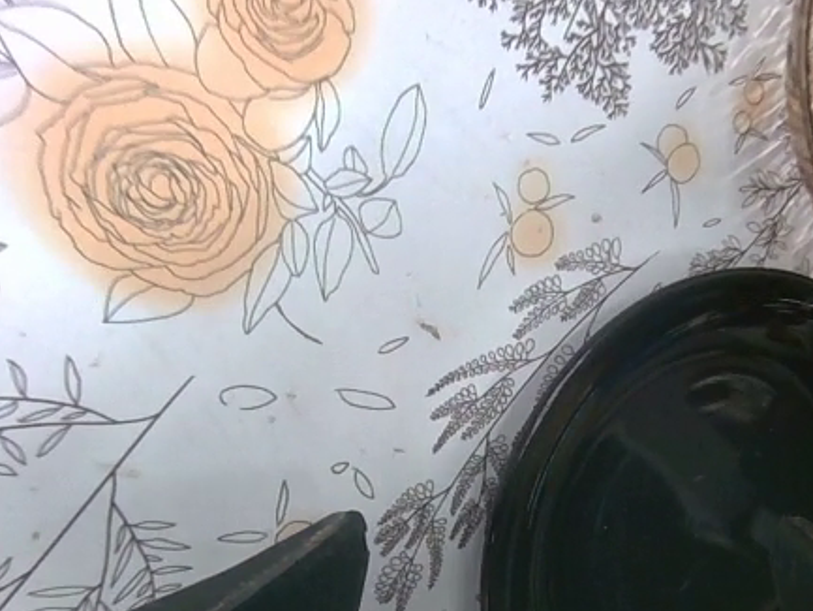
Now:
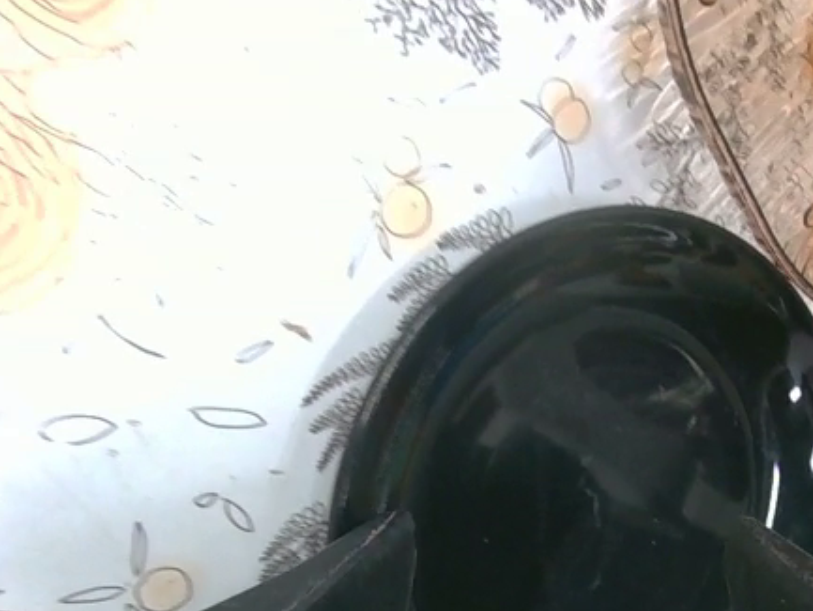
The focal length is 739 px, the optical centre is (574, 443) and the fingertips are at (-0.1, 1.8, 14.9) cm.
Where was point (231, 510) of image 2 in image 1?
[359, 478]
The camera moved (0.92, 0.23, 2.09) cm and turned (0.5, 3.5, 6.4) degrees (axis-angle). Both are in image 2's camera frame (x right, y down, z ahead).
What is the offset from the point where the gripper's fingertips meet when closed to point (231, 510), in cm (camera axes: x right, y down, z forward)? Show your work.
Same point in image 1: (359, 478)
Lens distortion: small
Without the rotation = (359, 478) rotated by (-0.5, -3.5, -6.4) degrees = (315, 512)
Disparity in x = 315 − 231 = 84 px
Pixels from centre = 315 − 574 = -259 px
Depth = (focal length × move right − pixels from centre × move ahead) ÷ disparity = (739 × 0.92 − (-259) × 2.09) ÷ 84 = (679.88 − (-541.31)) ÷ 84 = 1221.19 ÷ 84 = 14.5 cm
Right of the camera = (x − centre x) × depth ÷ focal length = (231 − 574) × 14.5 ÷ 739 = -6.7 cm
Down from the camera = (y − centre y) × depth ÷ focal length = (510 − 443) × 14.5 ÷ 739 = 1.3 cm
Offset = (right, down, depth) − fingertips = (-6.7, 1.3, 14.5) − (-0.1, 1.8, 14.9) = (-6.6, -0.5, -0.4) cm
Would the fingertips close on that exact spot? no
